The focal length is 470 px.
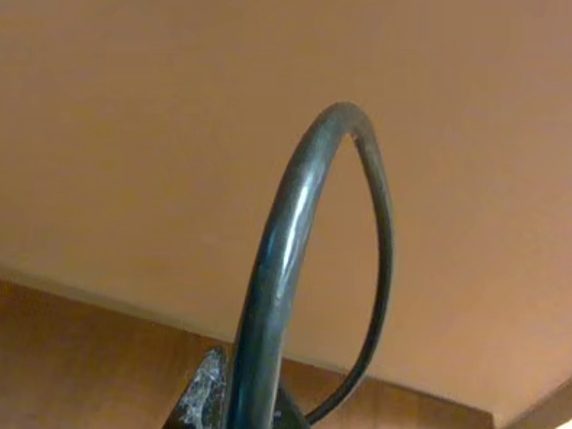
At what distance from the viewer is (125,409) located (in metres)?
0.546

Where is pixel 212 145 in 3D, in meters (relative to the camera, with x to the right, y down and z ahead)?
(-0.066, -0.061, 0.409)

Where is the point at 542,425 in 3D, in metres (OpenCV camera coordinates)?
(0.288, 0.239, 0.563)

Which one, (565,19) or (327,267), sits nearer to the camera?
(565,19)

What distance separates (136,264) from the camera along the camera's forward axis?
1.836ft

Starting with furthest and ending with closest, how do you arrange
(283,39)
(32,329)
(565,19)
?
(32,329) → (283,39) → (565,19)

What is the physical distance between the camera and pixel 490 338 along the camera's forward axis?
1.674ft

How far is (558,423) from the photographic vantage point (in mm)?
541

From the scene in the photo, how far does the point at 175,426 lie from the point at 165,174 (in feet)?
1.320

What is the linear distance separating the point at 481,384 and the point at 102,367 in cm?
46.0

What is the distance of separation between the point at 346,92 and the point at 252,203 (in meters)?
0.152

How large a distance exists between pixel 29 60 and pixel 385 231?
0.353 meters

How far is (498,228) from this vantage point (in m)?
0.403

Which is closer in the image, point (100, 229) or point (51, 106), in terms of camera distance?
point (51, 106)

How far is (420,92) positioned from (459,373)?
1.227 ft

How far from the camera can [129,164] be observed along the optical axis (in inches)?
17.58

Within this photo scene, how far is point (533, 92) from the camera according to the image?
31.4 cm

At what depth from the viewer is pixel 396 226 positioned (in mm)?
426

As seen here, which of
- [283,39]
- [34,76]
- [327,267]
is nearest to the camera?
[283,39]

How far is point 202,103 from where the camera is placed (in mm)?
380

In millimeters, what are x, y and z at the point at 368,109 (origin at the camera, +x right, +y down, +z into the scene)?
(59, -77, 350)

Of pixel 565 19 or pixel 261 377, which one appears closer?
pixel 261 377

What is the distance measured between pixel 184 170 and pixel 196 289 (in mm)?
189
